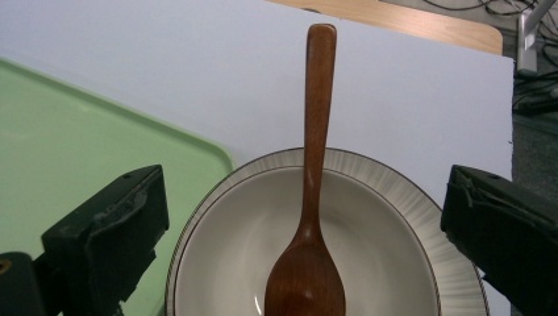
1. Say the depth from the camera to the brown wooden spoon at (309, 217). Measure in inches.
5.8 inches
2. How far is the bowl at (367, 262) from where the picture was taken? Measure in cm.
17.2 centimeters
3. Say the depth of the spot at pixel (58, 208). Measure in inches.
8.6 inches
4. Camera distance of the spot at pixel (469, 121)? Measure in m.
0.266 meters
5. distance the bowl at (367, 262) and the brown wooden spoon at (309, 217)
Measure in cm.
5.5 centimeters
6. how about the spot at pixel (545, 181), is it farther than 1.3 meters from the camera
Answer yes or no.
no
